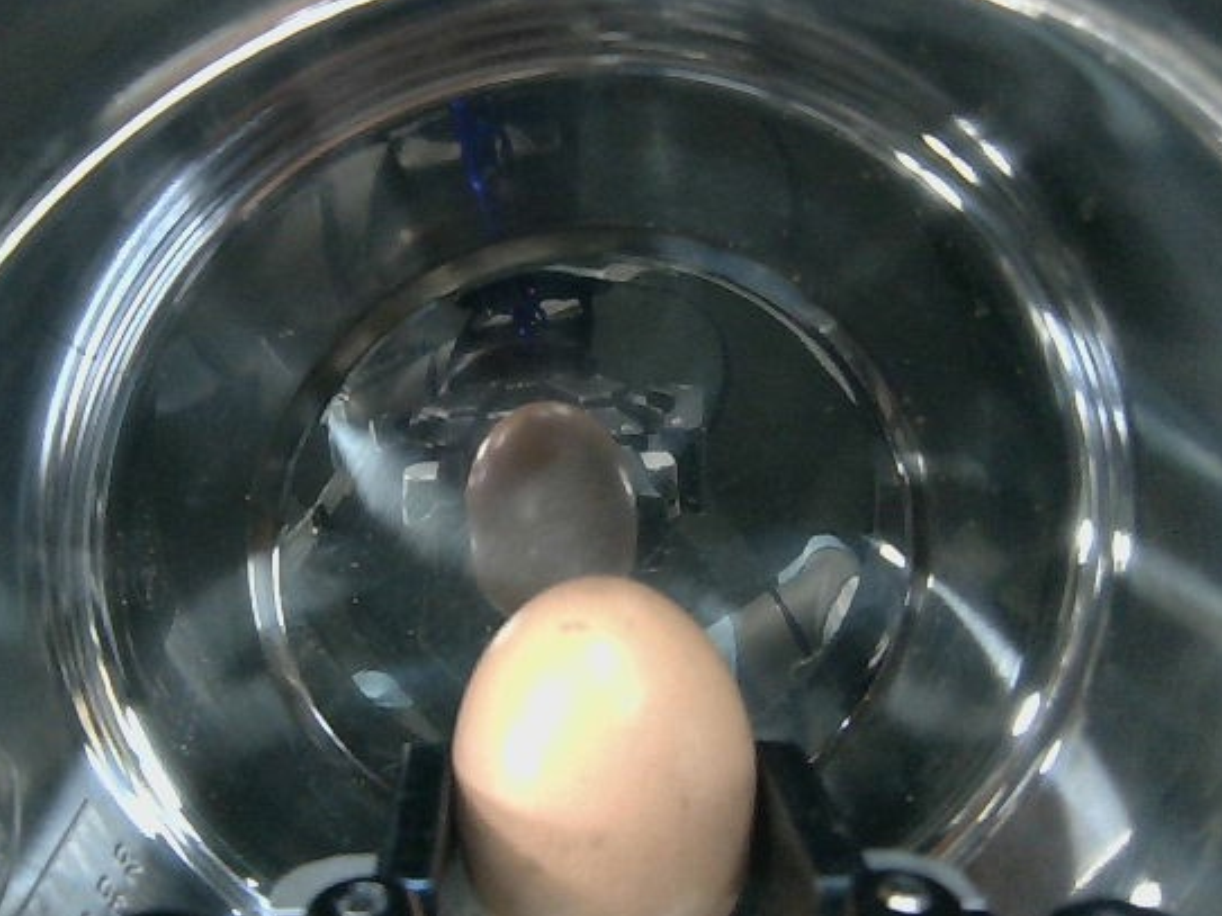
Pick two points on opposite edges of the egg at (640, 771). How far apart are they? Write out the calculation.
Physical span ~ 4.0 cm
Edge pixels: (453, 771), (755, 771)
Span in pixels = 755 - 453 = 302 px
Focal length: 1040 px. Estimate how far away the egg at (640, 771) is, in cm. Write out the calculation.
Depth = focal length * physical span / span in pixels = 1040 * 4.0 / 302 = 13.8 cm
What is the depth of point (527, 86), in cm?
16.4
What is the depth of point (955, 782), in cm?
21.5
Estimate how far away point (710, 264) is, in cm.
19.9
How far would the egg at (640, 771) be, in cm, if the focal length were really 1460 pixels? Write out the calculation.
Depth = focal length * physical span / span in pixels = 1460 * 4.0 / 302 = 19.3 cm
